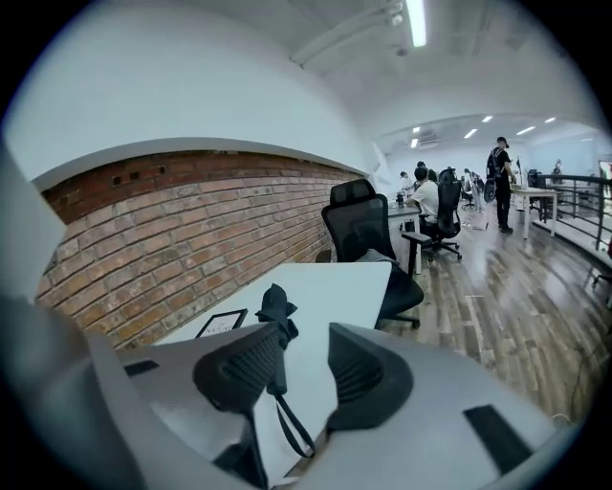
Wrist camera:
* **which nearer point (303,145) vs point (281,348):** Point (281,348).
* **viewer distance to point (199,183):** 52 centimetres.
* **point (185,190) camera distance:** 48 centimetres.
* **3D dist point (303,145) to point (199,183):** 74 centimetres.
* **foreground pick, point (285,225) vs point (334,183):** Point (285,225).
* **point (410,209) distance from viewpoint:** 140 centimetres.
